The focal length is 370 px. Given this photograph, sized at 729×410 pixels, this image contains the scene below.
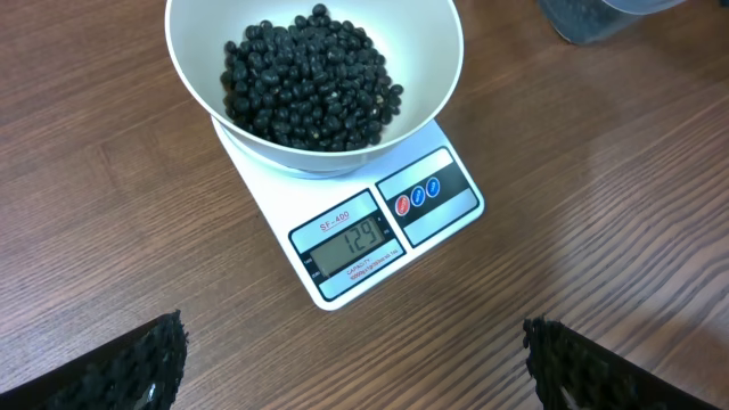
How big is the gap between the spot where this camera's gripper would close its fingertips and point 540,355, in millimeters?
48

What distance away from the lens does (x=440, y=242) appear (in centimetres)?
28.2

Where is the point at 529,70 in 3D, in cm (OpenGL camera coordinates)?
(15.8, 13.2, -35.7)

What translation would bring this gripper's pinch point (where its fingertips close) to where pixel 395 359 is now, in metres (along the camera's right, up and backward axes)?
(0.022, -0.076, -0.168)

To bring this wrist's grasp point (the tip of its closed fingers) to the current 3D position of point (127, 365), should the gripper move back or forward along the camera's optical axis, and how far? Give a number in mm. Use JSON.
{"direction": "back", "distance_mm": 23}

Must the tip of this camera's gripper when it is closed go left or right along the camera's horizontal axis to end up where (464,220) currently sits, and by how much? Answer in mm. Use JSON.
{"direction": "right", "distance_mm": 76}

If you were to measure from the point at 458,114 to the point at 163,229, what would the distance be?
0.256 metres

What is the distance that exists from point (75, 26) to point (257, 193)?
208mm

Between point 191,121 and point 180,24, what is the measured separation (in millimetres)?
97

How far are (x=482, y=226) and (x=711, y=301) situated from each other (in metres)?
0.219

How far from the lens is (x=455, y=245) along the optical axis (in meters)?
0.295

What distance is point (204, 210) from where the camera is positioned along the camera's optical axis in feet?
0.884

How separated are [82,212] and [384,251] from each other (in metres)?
0.213

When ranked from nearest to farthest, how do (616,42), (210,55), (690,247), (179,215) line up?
(210,55), (179,215), (690,247), (616,42)

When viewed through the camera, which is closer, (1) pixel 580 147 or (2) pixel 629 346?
(2) pixel 629 346

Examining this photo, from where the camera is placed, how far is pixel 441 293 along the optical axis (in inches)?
11.11

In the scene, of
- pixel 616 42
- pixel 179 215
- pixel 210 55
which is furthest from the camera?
pixel 616 42

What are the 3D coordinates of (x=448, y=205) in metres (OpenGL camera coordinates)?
(0.063, 0.000, -0.283)

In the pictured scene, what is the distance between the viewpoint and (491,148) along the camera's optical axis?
1.066 feet

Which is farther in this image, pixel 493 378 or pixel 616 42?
pixel 616 42

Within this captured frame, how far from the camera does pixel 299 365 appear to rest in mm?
252

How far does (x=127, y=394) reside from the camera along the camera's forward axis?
0.075 metres

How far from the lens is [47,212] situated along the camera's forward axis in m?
0.252

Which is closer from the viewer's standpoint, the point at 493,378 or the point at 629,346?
the point at 493,378

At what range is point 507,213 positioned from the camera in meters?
0.310

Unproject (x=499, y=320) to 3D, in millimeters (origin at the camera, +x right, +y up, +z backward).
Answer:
(103, -88, -284)
